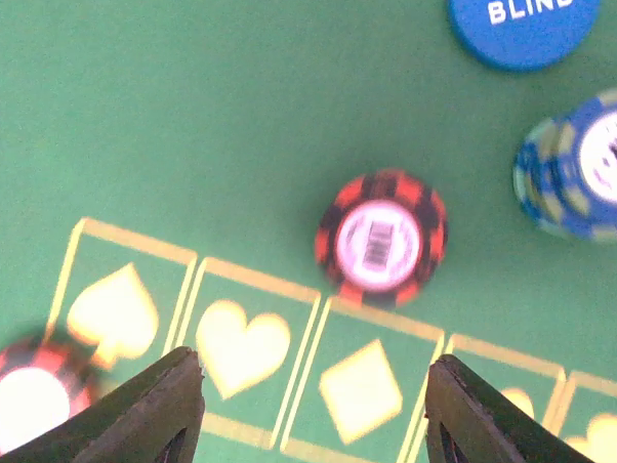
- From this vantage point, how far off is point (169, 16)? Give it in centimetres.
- 13.4 centimetres
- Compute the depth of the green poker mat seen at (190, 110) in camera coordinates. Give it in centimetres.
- 13.5 centimetres
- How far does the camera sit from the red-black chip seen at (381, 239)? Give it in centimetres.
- 12.6 centimetres
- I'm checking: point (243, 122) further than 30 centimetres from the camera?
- nope
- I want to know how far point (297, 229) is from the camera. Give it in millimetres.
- 137 millimetres
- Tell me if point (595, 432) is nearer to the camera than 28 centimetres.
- yep
